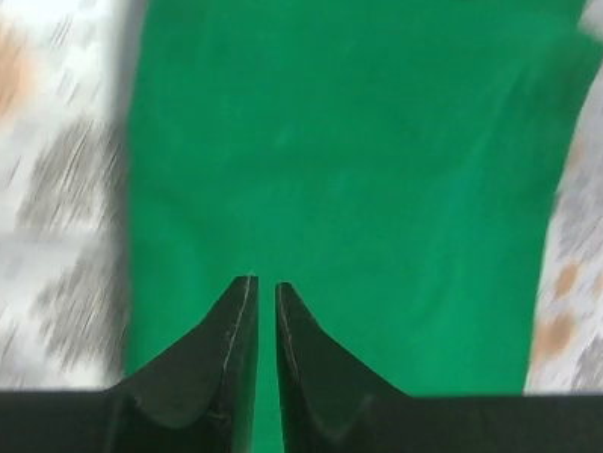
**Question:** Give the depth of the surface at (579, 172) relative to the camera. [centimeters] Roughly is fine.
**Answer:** 36 cm

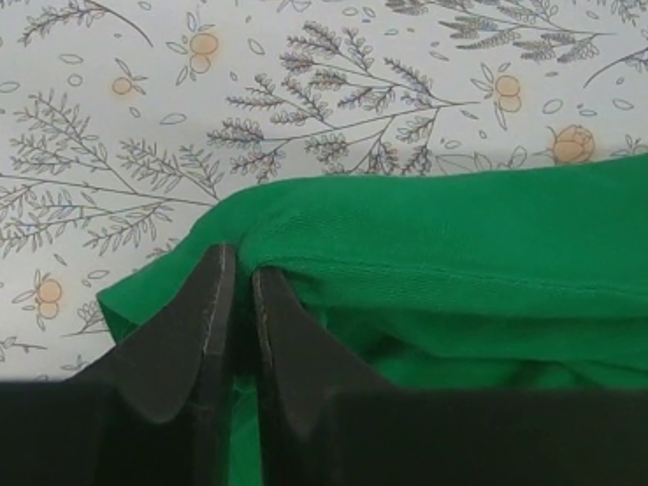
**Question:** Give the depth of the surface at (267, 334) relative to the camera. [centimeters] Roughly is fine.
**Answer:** 10 cm

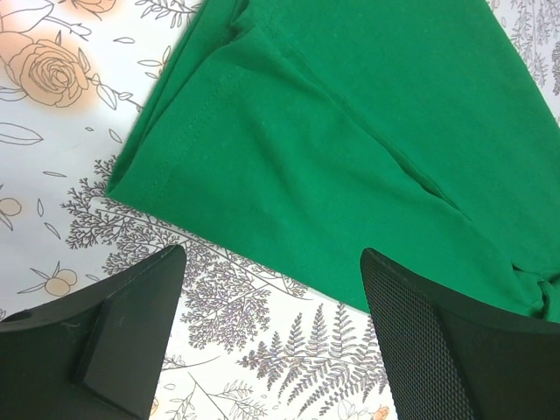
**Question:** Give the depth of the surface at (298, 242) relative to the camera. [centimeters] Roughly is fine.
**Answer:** 22 cm

